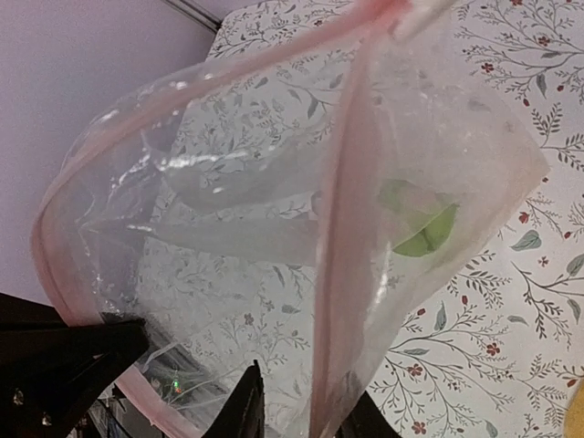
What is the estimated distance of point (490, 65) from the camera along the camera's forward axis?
0.946ft

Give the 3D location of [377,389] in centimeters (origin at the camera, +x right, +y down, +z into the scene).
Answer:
(9.8, 20.0, 31.6)

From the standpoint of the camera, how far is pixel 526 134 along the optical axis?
0.26 metres

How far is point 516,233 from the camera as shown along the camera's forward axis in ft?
0.85

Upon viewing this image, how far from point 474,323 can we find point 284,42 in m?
0.51

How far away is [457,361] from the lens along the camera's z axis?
10.68 inches

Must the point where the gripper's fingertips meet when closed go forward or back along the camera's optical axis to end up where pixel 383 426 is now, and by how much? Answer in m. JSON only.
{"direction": "back", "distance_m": 0.036}

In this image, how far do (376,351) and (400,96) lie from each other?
28.3cm

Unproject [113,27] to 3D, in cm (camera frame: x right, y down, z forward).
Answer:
(-37.5, -39.5, 49.0)

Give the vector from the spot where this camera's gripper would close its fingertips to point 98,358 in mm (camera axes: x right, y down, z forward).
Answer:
(-85, 8, 12)

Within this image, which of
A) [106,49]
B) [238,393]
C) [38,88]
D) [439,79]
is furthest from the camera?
[106,49]

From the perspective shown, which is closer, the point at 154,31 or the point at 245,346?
the point at 245,346

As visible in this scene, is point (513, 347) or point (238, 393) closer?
point (238, 393)

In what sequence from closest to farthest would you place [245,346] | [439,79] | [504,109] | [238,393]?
[238,393] → [504,109] → [439,79] → [245,346]

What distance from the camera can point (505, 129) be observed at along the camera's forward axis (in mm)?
273

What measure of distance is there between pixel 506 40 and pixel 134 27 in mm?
681

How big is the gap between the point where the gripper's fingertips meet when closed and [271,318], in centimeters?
28.9

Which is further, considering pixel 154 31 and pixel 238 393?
pixel 154 31

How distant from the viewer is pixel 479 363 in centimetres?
25.8

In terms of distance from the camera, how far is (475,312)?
27.1 centimetres

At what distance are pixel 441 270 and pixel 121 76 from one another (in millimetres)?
672

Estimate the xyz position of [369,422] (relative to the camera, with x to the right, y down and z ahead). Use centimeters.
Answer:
(1.9, 5.3, 6.6)

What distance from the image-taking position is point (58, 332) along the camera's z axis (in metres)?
0.09

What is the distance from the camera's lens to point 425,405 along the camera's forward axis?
0.28 m

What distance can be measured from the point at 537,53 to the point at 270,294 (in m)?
0.44

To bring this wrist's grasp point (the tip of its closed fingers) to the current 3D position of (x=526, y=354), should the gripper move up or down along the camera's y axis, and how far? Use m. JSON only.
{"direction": "down", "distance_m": 0.086}
